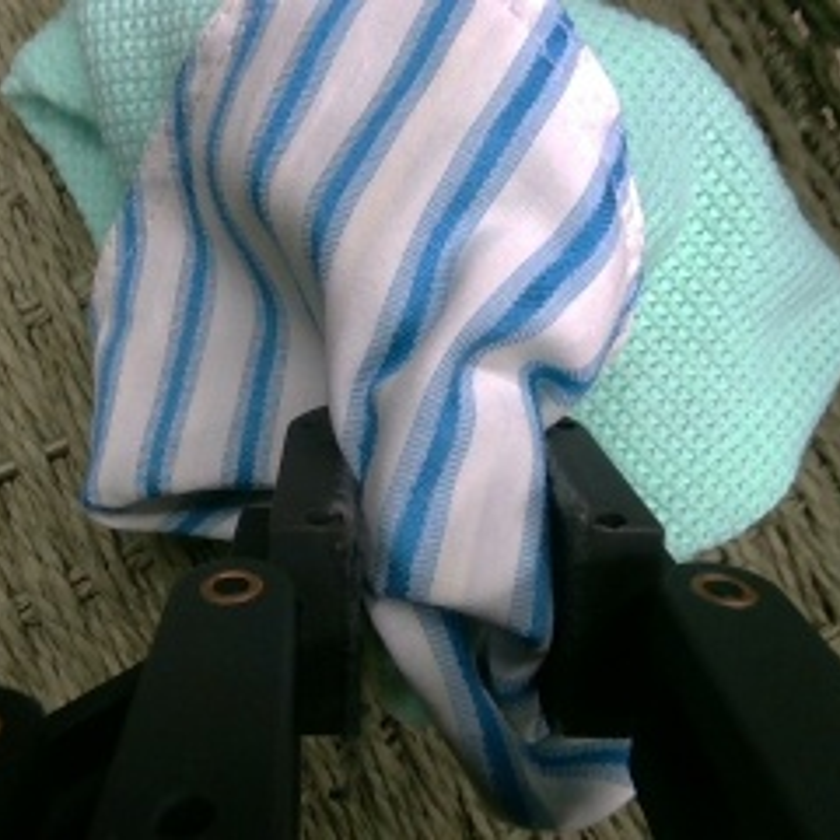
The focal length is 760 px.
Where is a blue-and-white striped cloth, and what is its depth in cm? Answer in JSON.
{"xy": [372, 253], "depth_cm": 8.3}
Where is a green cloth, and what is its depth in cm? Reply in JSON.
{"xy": [757, 323], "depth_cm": 10.3}
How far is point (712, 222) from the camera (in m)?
0.101
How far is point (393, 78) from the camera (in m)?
0.084
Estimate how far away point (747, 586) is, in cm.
7.2
